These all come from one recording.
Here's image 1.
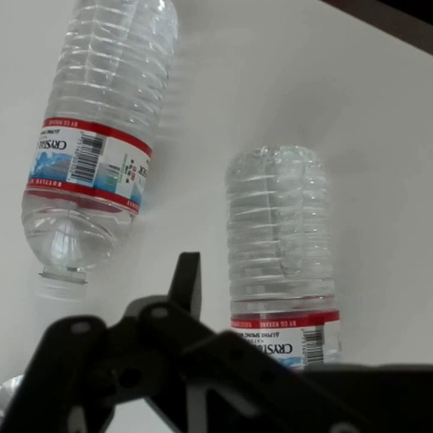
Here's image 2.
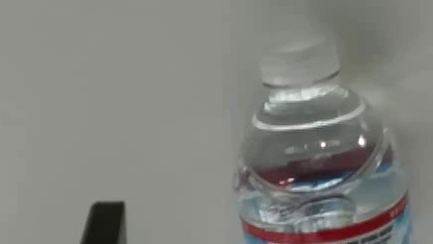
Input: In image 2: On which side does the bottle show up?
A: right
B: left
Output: A
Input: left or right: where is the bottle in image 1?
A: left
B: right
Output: B
